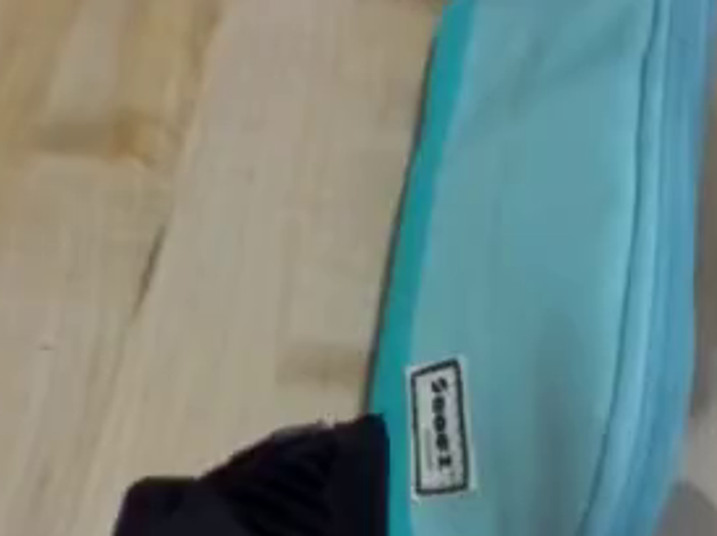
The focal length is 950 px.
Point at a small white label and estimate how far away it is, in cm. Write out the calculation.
Pixel: (443, 474)
Edge pixels: (435, 365), (444, 493)
Apparent span = √((444 − 435)² + (493 − 365)²) = 128 px
Actual span ≈ 3.1 cm
Depth = focal length × actual span / apparent span = 950 × 3.1 / 128 = 23.0 cm
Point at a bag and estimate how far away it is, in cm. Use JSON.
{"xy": [532, 375], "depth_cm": 20.7}
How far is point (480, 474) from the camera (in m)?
0.217
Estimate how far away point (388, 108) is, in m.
0.321
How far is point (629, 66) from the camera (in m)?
0.226
